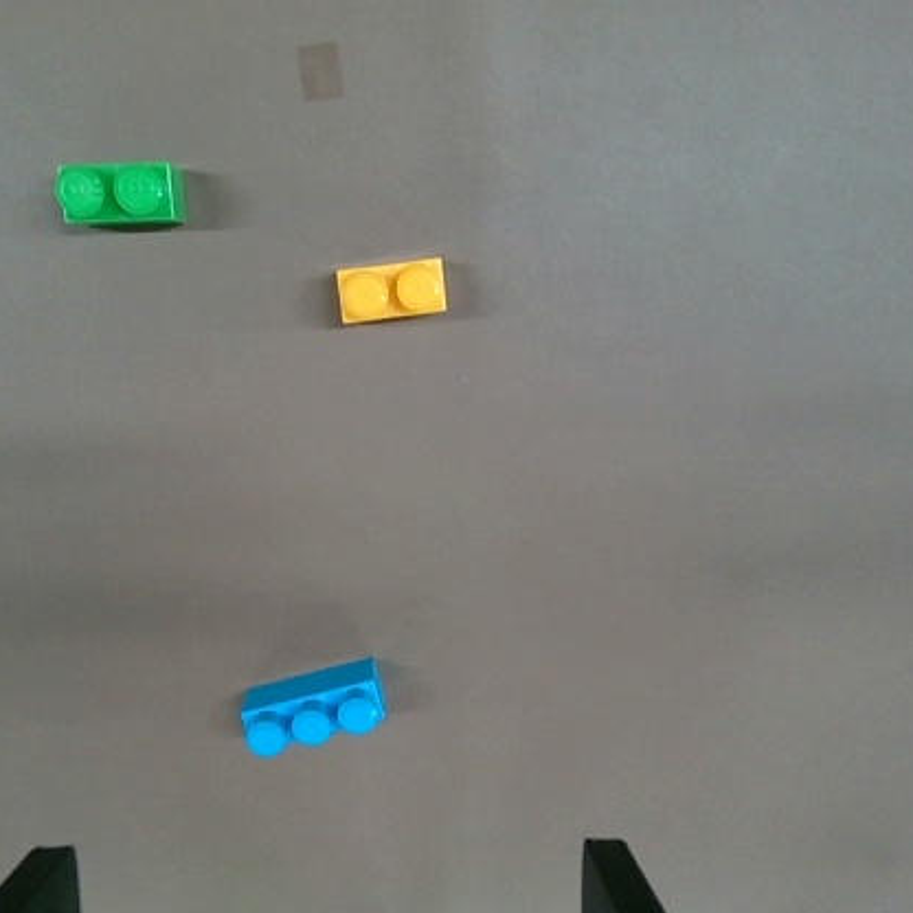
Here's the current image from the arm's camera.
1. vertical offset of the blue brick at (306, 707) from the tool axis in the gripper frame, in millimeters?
down: 90
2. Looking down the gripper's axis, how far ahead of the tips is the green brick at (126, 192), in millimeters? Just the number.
325
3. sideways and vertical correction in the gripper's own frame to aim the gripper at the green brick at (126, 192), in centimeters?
left: 13.6, up: 22.5
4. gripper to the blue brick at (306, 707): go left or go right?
left
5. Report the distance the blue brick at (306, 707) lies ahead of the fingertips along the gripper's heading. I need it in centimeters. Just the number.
40.6
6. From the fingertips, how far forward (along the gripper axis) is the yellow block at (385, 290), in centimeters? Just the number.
35.0
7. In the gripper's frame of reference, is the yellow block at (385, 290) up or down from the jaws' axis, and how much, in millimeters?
up: 176
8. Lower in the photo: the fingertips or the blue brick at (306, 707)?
the fingertips
